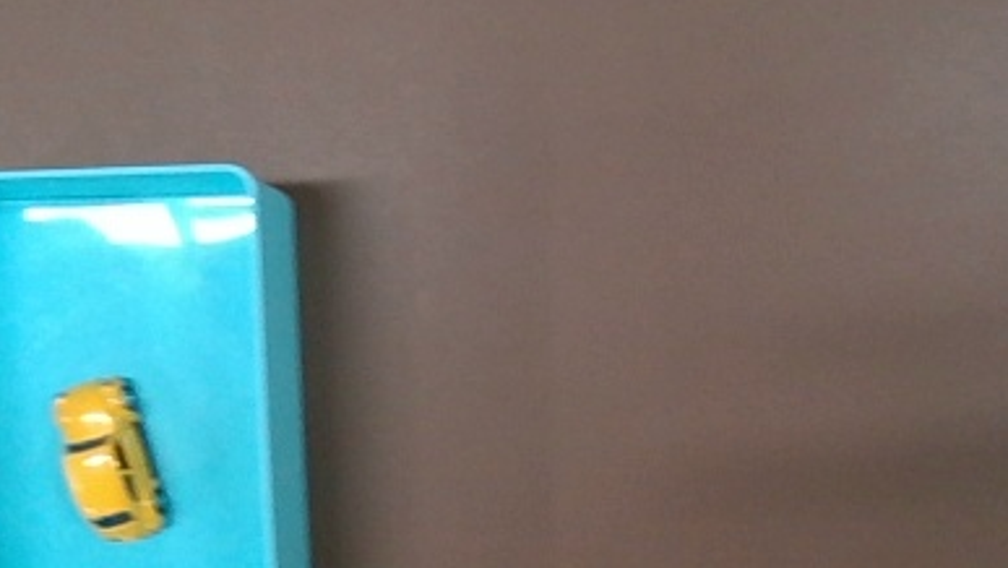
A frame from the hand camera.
For the car, the width is 5.1 cm.
The real-world length of the car comes to approximately 10.4 cm.
